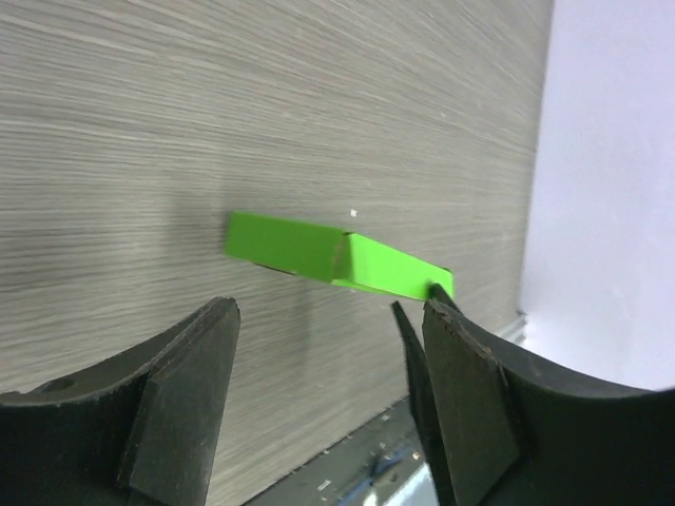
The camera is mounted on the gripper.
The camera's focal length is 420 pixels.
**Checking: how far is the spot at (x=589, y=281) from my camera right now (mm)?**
Around 717mm.

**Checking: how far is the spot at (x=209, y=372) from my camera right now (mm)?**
Around 113mm.

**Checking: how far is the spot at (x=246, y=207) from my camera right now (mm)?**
Around 238mm.

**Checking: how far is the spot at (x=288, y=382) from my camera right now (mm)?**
Around 286mm.

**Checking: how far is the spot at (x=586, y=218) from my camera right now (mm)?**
Around 703mm.

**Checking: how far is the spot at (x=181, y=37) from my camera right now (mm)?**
Around 195mm.

